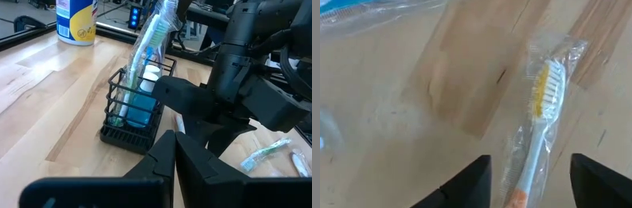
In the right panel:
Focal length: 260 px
Relative to the jaws and in their own frame, the wrapped orange-handled toothbrush near (532, 142) is 1 mm left, 4 mm up and 15 mm forward.
